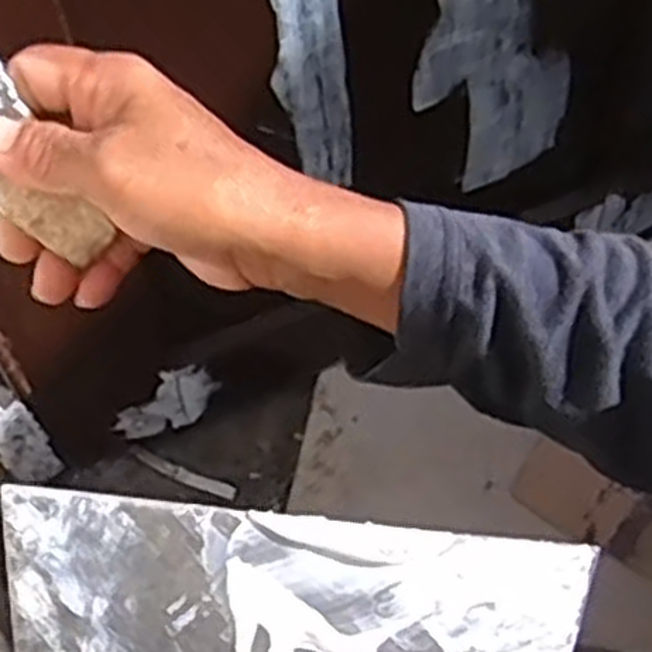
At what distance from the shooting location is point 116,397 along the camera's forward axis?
85.5 centimetres

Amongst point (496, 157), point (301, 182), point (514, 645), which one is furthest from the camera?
point (496, 157)

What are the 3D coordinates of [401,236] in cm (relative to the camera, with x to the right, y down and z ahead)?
(2.9, -3.4, 38.9)

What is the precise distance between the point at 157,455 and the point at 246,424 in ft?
0.27

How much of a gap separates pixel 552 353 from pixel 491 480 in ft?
1.40

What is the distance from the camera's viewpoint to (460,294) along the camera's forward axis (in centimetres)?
39.5

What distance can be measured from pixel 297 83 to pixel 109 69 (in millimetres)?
255

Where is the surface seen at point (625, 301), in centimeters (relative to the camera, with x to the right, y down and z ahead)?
(12.0, -1.0, 40.4)

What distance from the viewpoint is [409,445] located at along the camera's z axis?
822mm

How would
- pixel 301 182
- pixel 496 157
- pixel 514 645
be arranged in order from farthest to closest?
pixel 496 157, pixel 301 182, pixel 514 645

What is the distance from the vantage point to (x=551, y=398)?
16.27 inches

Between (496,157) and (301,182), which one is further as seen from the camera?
(496,157)

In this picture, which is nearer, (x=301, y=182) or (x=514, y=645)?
(x=514, y=645)

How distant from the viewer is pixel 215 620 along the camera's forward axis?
0.25 metres

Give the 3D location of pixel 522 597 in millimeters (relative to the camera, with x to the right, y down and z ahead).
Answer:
(47, 65, 241)

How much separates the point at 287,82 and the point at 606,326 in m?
0.30

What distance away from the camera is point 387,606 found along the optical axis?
0.24 metres

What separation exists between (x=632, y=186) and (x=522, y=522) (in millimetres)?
328

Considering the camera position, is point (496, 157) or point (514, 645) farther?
point (496, 157)

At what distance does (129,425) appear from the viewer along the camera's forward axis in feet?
2.67

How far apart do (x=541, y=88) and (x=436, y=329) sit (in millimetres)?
390

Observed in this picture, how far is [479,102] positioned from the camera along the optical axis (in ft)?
2.35

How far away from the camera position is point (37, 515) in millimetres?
261
